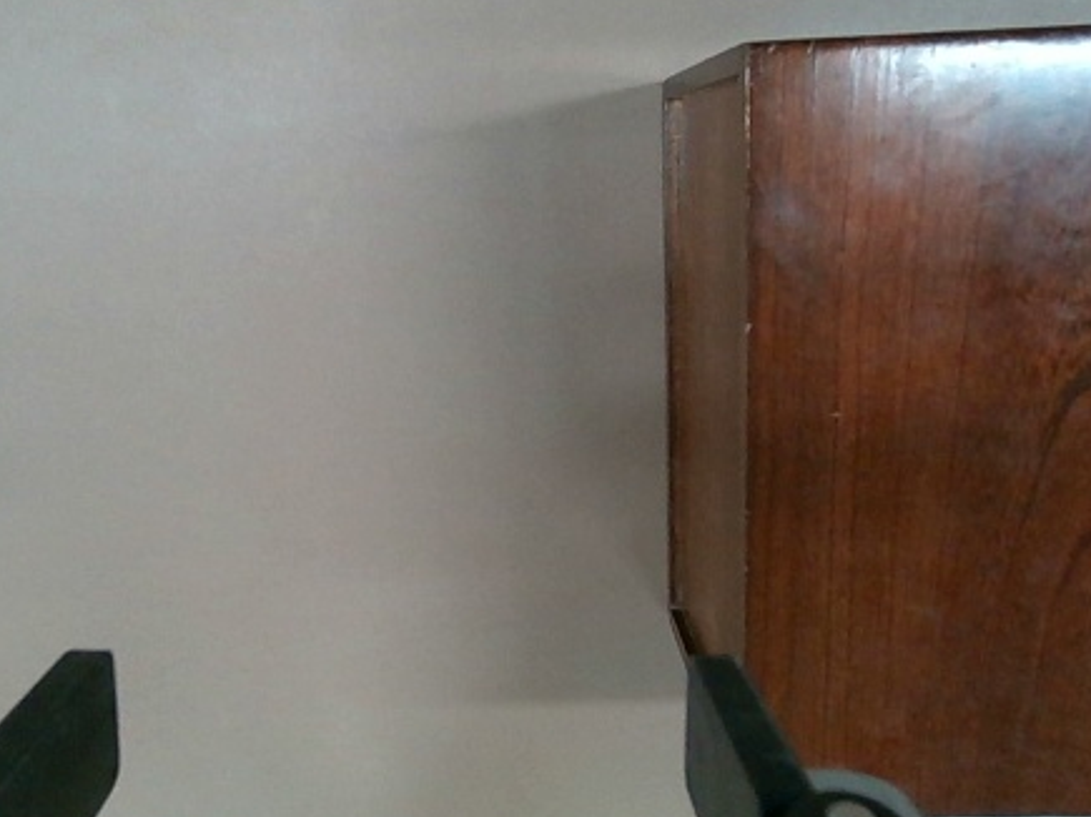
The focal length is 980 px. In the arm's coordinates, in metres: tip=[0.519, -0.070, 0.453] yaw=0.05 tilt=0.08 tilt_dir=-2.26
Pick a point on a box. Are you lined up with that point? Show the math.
Box: at (979, 432)
Where the gripper would land: (484, 331)
Offset right in the image ≈ 0.210 m
Offset up in the image ≈ -0.016 m
Image right, in the arm's axes = (cos(yaw), sin(yaw)) = (cos(0.05), sin(0.05)) = (0.999, 0.050)
Image up, in the arm's axes = (-sin(yaw), cos(yaw)) = (-0.050, 0.999)
Move = offset right × image right + offset up × image up = 0.210 × (0.999, 0.050) + (-0.016) × (-0.050, 0.999) = (0.211, -0.005) m
Goal = tip + move = (0.519, -0.070) + (0.211, -0.005) = (0.730, -0.075) m
Length of the move = √(0.211² + (-0.005)²) = 0.211 m
Lined up (within 0.02 m)? 0.211 ≥ 0.02, so no
